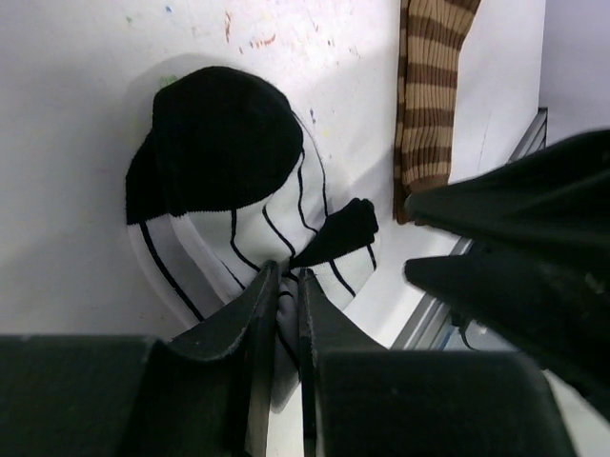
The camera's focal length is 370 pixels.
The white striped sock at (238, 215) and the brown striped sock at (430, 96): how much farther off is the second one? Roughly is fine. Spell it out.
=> Ten centimetres.
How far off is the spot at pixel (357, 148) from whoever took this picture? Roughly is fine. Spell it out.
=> Nineteen centimetres.
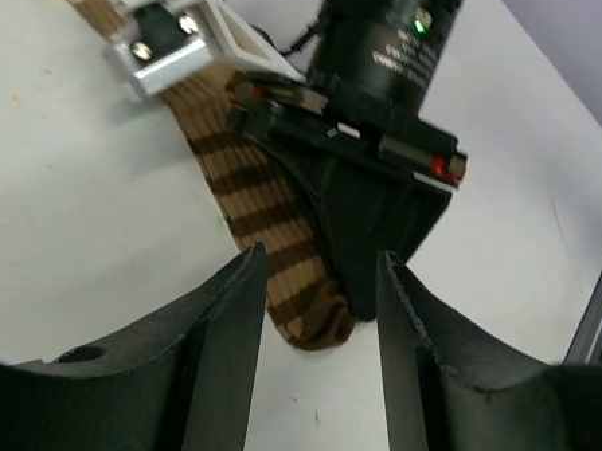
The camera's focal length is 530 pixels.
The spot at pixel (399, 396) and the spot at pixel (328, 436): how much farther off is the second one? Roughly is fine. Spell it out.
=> Sixteen centimetres.
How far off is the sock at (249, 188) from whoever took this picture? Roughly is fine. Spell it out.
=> Twenty-eight centimetres.
